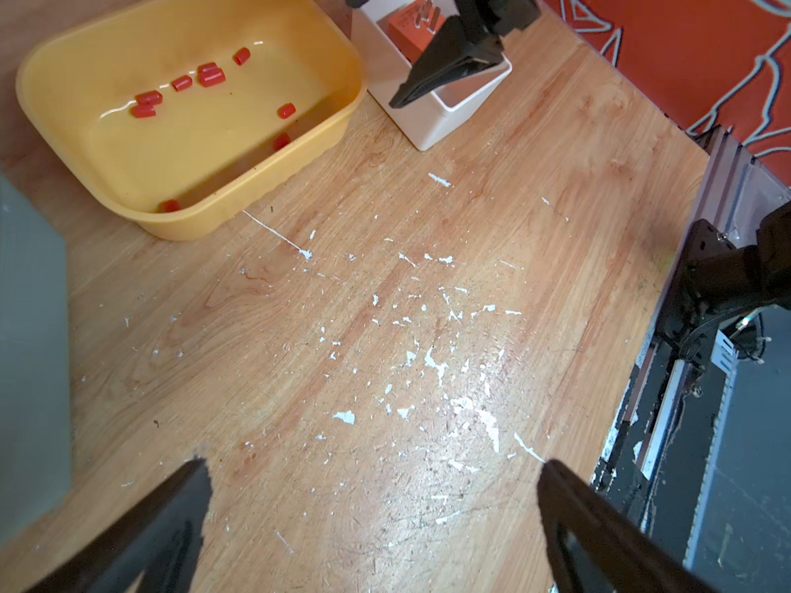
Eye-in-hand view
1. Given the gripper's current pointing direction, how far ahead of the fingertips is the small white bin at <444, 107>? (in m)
0.300m
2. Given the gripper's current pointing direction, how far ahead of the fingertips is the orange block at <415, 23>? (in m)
0.382m
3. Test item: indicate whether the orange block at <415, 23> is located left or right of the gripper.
right
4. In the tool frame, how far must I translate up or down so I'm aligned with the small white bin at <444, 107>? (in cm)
8.9cm up
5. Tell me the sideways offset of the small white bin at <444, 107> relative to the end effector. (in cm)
7.5cm to the right
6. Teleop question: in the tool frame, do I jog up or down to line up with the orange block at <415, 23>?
up
